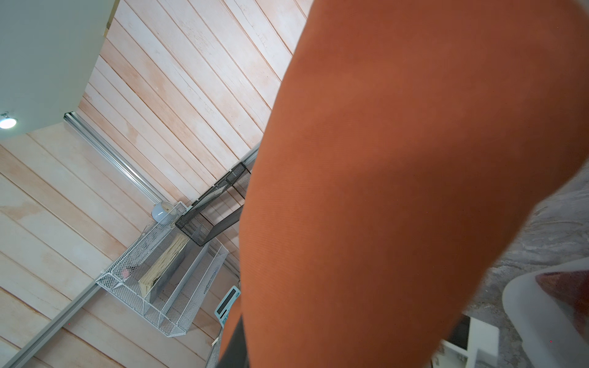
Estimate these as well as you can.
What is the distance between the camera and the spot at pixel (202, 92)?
65.6 cm

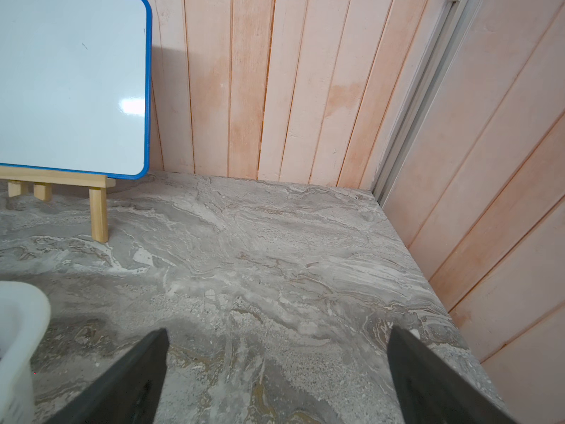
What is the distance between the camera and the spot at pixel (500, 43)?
33.2 cm

